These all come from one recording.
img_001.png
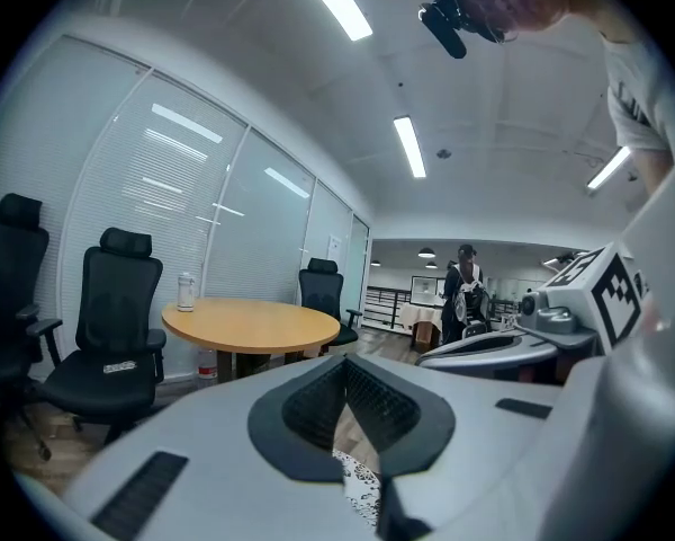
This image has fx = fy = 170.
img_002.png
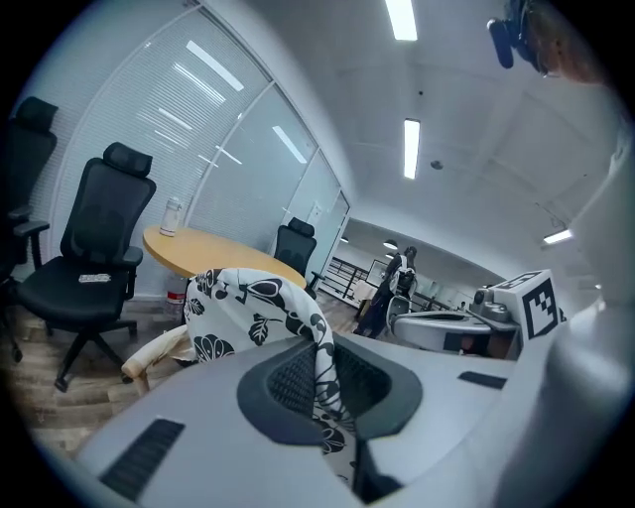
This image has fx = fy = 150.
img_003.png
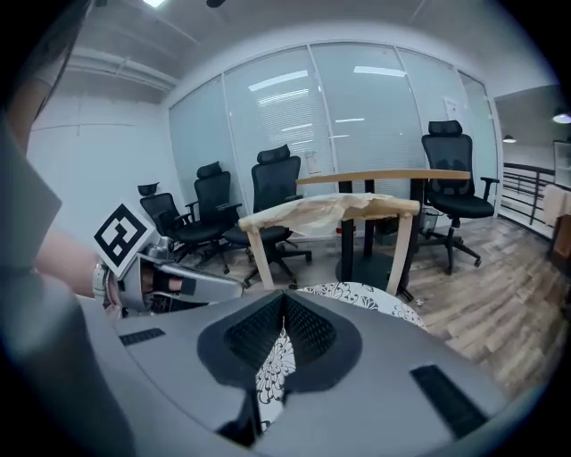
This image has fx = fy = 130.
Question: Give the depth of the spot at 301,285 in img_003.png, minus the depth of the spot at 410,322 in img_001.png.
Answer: -1.39 m

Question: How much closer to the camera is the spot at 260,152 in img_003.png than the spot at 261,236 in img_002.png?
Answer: 0.48 m

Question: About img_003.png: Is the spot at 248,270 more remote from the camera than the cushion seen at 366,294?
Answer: Yes

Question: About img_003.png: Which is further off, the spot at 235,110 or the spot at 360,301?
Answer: The spot at 235,110

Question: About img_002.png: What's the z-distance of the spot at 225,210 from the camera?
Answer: Roughly 1.25 m

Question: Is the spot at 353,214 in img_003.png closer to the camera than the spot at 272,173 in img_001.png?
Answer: Yes

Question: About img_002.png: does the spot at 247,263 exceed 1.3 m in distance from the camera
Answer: No

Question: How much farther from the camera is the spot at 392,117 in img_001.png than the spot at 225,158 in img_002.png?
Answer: 0.97 m

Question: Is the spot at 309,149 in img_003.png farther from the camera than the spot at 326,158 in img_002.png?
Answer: No

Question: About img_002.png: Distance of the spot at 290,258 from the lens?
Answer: Roughly 1.71 m

